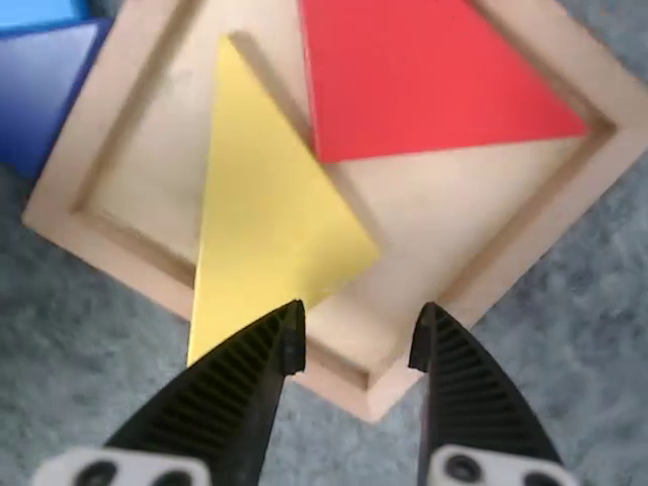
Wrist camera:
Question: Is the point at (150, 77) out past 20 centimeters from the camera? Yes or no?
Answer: no

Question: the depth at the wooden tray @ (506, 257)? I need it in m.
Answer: 0.139

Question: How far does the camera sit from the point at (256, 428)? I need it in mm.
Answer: 99

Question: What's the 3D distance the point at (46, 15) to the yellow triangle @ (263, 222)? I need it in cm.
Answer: 7.8

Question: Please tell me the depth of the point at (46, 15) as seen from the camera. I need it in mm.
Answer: 120

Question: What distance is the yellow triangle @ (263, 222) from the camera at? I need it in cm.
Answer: 13.5

